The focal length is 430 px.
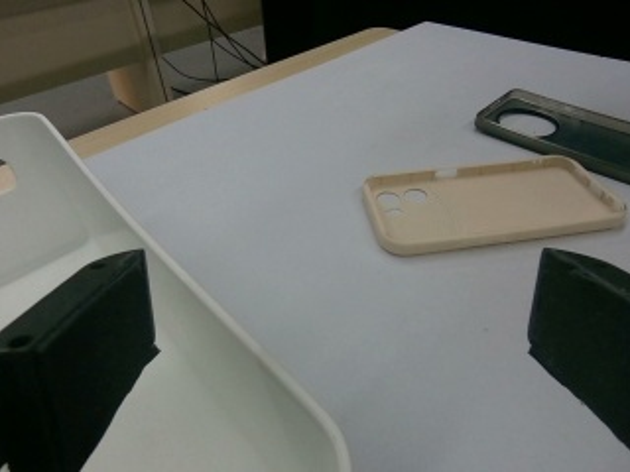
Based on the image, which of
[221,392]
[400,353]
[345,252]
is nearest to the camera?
[221,392]

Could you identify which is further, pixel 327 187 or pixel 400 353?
pixel 327 187

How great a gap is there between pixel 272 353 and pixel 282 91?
347mm

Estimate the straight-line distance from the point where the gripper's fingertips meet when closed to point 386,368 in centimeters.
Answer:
12.3

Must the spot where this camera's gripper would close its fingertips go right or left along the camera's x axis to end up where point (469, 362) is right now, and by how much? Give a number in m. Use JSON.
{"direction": "right", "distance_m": 0.071}

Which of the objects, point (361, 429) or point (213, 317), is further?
point (361, 429)

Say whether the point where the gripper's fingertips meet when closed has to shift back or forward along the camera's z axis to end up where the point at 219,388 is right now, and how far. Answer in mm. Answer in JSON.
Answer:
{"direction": "forward", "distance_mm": 76}

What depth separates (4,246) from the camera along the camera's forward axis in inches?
10.49

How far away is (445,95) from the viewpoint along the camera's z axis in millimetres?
458

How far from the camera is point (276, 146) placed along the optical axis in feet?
1.29

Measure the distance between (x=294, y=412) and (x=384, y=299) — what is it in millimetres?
141

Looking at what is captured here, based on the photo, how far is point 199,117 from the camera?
0.45 m

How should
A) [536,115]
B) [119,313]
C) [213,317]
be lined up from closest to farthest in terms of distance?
[119,313] → [213,317] → [536,115]

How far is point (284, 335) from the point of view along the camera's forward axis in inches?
9.24

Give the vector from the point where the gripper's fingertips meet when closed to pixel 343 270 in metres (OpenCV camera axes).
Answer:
(0.011, 0.014, 0.158)

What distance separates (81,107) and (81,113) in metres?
0.07

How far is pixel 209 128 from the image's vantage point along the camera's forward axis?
0.43 meters

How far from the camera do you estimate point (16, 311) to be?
0.835 feet

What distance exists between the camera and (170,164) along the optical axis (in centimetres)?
37.8

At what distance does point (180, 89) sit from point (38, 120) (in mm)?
2105

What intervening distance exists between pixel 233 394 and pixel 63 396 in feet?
0.39

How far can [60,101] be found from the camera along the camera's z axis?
2160 millimetres

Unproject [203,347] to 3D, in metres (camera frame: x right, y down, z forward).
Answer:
(-0.045, 0.045, 0.171)

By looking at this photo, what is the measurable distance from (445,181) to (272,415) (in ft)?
0.83

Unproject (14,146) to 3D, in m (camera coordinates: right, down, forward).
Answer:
(-0.177, -0.053, 0.246)

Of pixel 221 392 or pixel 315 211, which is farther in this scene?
pixel 315 211

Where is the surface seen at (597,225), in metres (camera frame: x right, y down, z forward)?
(0.188, -0.007, 0.287)
